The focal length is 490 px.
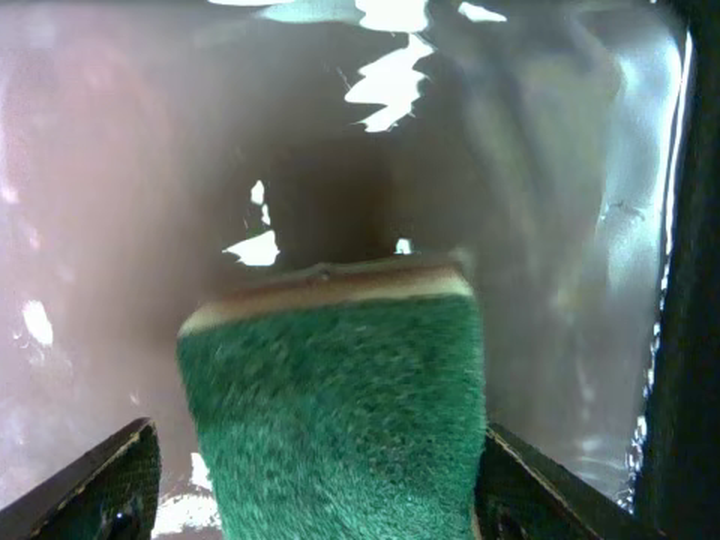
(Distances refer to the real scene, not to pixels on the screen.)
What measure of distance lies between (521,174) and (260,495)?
8.6 centimetres

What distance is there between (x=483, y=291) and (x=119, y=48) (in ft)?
0.32

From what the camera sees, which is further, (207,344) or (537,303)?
(537,303)

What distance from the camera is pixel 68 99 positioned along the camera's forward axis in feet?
0.33

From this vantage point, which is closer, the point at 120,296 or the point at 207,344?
the point at 207,344

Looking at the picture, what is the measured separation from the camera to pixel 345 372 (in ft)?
0.27

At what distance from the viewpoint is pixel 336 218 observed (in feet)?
0.36

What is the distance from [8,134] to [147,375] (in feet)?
0.21

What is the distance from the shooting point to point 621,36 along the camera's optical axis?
10.6 centimetres

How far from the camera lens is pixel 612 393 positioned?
4.83 inches

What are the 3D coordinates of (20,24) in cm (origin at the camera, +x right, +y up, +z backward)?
(-7.4, 5.4, -9.8)

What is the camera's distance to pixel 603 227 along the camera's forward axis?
0.11 m

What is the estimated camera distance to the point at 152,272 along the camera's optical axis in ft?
0.36

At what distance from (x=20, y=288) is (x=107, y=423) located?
40 millimetres

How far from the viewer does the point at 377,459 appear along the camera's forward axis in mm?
86

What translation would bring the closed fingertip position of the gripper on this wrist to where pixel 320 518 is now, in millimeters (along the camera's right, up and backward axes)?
(2, -11, 6)

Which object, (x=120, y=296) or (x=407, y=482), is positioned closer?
(x=407, y=482)

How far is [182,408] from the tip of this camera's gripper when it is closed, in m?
0.04

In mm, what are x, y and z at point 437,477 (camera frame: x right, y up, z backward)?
(13, -36, -87)

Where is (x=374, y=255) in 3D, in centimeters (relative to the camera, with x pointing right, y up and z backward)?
(0.3, 0.3, -11.3)

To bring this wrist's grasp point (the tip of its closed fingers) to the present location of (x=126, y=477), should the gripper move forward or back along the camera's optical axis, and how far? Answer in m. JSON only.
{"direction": "back", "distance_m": 0.018}

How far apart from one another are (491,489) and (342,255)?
0.06 m

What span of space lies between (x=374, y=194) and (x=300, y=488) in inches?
2.46

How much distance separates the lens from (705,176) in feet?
0.35

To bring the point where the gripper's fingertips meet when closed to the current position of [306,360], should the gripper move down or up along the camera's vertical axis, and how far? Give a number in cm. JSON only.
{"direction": "up", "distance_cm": 1.9}
